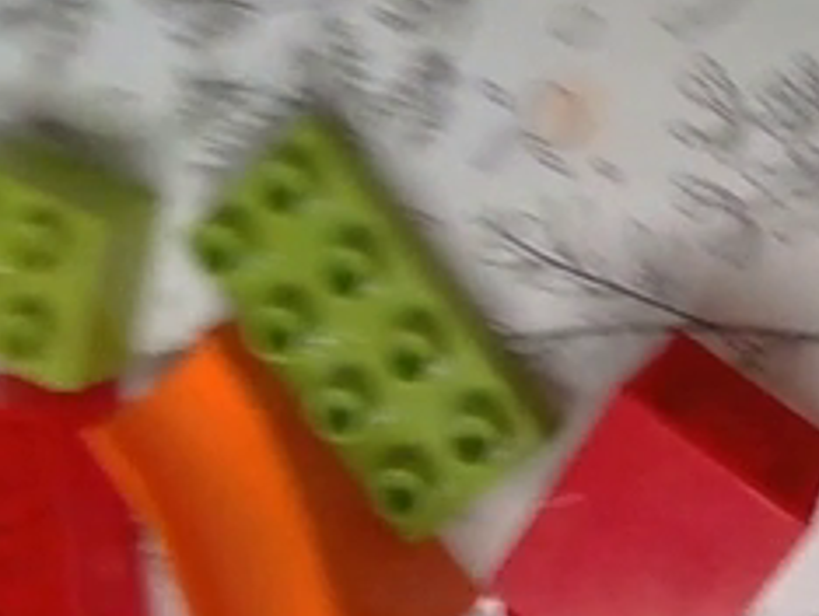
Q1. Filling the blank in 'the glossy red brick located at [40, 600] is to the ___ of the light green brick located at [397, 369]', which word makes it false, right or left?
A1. right

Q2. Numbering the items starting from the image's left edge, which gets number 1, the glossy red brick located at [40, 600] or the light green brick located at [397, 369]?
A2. the glossy red brick

